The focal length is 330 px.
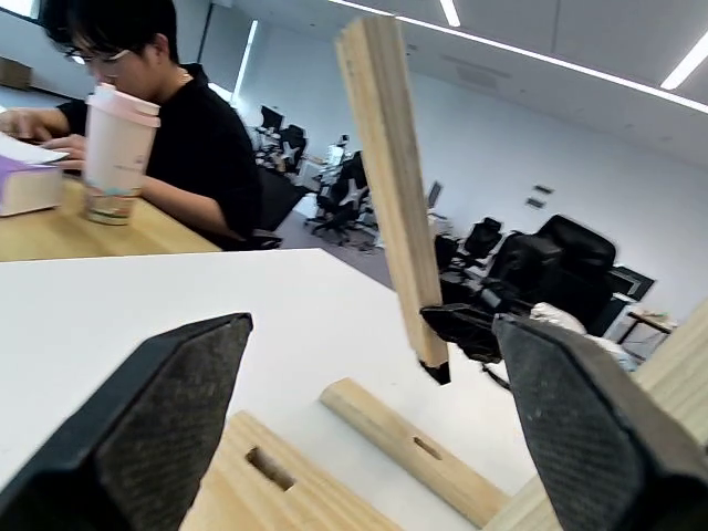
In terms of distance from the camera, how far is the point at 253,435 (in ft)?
0.754

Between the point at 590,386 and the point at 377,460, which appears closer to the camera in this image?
the point at 590,386

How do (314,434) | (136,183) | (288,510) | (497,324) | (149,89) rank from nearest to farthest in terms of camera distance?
(497,324) < (288,510) < (314,434) < (136,183) < (149,89)

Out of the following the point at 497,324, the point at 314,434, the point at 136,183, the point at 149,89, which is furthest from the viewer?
the point at 149,89

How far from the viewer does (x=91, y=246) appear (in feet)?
1.465

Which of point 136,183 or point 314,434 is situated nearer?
point 314,434

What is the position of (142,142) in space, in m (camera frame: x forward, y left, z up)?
(0.502, 0.333, 0.224)

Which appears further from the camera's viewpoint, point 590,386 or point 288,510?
point 288,510

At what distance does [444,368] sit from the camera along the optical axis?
31.8cm

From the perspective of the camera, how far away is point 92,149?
0.481 m

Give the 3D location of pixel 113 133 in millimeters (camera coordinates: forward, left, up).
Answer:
(475, 357, 226)

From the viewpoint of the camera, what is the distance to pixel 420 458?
0.958ft

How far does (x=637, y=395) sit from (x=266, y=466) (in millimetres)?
218

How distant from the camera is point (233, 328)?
0.088 metres

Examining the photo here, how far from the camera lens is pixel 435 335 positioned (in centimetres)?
29.0

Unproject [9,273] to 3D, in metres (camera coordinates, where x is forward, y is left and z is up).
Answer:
(0.317, 0.341, 0.018)

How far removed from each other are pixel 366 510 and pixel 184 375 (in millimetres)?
202

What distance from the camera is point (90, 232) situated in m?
0.477

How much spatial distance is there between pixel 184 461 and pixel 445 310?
23.1 centimetres

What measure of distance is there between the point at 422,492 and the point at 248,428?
15.8 centimetres

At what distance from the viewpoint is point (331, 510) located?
0.678 feet

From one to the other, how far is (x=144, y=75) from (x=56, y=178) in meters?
0.393

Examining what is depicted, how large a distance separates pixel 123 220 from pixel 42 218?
9.8 centimetres
